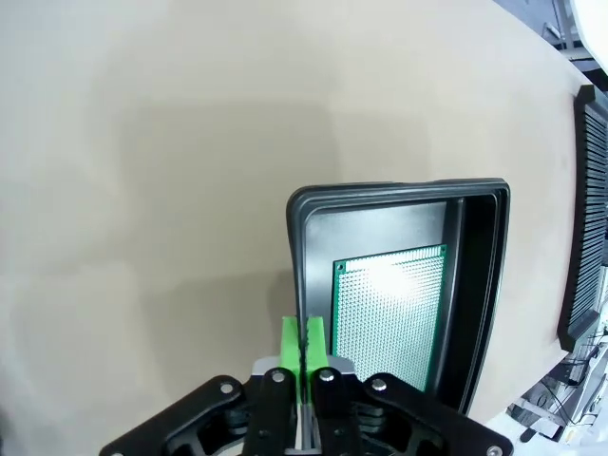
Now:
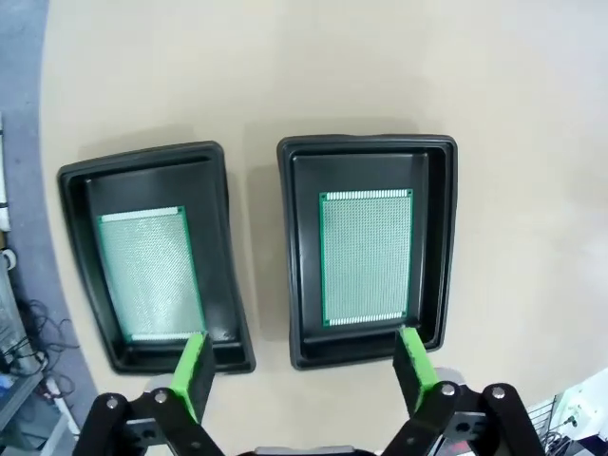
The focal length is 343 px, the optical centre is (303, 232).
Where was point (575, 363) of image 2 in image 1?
hidden
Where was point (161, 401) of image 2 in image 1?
on the gripper
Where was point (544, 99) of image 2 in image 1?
[366, 117]
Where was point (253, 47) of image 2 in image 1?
out of view
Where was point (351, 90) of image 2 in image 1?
[55, 133]
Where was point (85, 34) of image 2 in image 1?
out of view
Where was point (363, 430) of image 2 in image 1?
out of view
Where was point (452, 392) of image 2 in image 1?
on the gripper
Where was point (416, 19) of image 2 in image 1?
[159, 22]
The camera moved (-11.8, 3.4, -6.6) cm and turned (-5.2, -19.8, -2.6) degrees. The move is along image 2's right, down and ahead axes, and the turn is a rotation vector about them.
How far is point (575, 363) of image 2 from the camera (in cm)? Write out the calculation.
Same point in image 1: hidden, so can't triangulate
Depth by eye ≈ 37.3 cm
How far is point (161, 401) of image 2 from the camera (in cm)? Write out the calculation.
Same point in image 1: it moves with the camera, so can't triangulate
Depth by eye ≈ 9.2 cm
